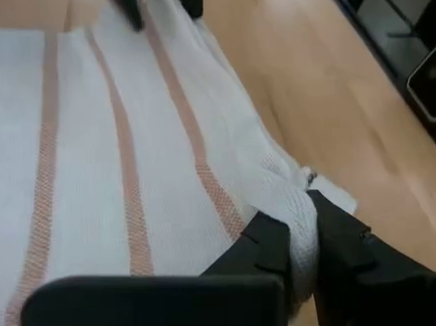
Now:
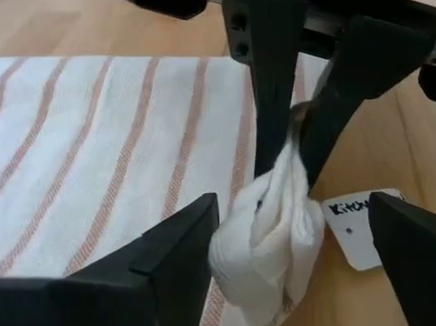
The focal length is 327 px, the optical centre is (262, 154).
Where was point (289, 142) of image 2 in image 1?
moved
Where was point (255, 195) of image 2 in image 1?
moved
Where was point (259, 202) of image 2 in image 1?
moved
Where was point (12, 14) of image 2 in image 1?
out of view
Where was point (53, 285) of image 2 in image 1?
on the gripper
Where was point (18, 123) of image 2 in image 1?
out of view
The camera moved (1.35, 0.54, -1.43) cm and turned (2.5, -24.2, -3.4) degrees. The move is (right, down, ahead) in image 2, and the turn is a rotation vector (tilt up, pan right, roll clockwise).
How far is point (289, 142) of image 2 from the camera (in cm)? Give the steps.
Match in image 1: it moved, so can't triangulate
Depth ≈ 12.4 cm
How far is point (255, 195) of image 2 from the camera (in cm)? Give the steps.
Match in image 1: it moved, so can't triangulate
Depth ≈ 11.0 cm
